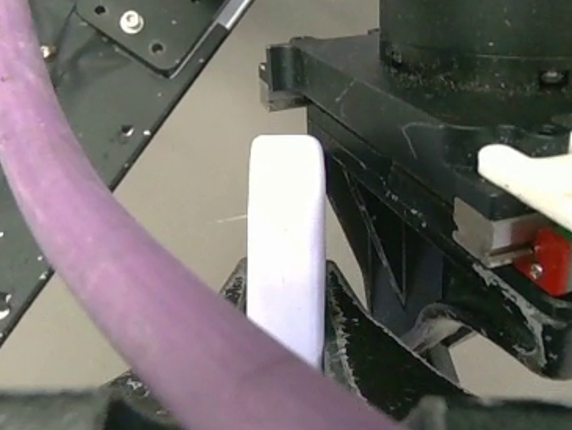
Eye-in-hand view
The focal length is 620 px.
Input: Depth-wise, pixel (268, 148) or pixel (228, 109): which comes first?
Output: The nearer to the camera, of pixel (268, 148) and pixel (228, 109), is pixel (268, 148).
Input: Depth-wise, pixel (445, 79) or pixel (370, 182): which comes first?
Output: The nearer to the camera, of pixel (445, 79) and pixel (370, 182), is pixel (445, 79).
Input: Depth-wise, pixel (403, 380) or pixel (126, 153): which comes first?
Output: The nearer to the camera, of pixel (403, 380) and pixel (126, 153), is pixel (403, 380).
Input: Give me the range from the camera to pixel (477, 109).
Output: Looking through the camera, pixel (477, 109) is about 3.4 in away.
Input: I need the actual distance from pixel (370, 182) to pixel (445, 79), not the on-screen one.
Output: The direct distance between pixel (370, 182) and pixel (445, 79) works out to 1.2 in.
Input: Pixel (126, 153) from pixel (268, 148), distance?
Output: The straight-line distance between pixel (126, 153) and pixel (268, 148) is 11.2 in.
